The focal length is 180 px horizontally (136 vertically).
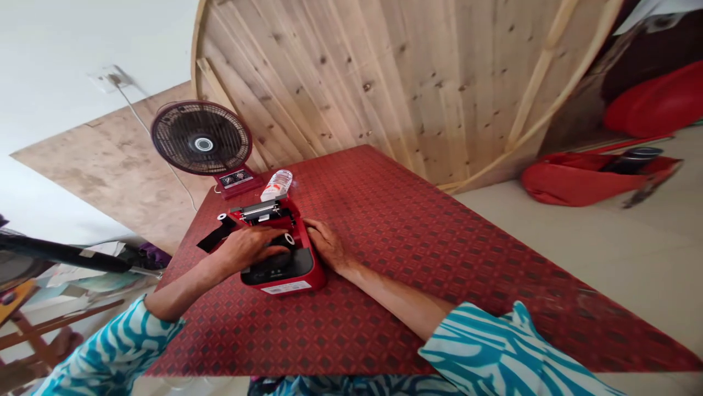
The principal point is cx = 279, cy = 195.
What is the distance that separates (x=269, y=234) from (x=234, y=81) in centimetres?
76.3

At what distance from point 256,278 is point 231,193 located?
1.580 feet

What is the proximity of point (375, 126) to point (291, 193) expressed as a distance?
61.8 cm

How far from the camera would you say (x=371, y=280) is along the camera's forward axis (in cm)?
25.7

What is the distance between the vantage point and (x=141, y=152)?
838mm

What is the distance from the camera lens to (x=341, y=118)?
768 millimetres

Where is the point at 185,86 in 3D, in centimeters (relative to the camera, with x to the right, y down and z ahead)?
(-37.0, -57.3, 69.6)

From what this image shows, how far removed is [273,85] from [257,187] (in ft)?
1.71

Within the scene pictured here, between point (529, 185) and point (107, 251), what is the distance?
302.5 centimetres

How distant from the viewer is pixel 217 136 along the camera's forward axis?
26.83 inches

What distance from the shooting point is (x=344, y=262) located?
285 mm

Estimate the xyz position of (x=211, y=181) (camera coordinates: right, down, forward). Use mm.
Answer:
(-377, -107, 975)

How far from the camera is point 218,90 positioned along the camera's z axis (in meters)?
0.67

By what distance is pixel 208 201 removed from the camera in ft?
2.35

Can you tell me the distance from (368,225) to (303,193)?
226 millimetres

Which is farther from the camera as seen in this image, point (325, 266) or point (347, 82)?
point (347, 82)

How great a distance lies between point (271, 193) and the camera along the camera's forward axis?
1.723 ft

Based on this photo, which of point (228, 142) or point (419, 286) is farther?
point (228, 142)

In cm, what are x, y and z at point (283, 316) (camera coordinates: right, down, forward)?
(0.7, 26.5, 29.4)

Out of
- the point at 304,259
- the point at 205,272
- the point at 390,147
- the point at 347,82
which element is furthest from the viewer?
the point at 390,147

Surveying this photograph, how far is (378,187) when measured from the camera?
47.4 cm

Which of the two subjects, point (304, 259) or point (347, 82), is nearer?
point (304, 259)

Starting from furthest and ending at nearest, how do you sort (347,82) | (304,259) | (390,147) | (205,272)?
(390,147)
(347,82)
(304,259)
(205,272)
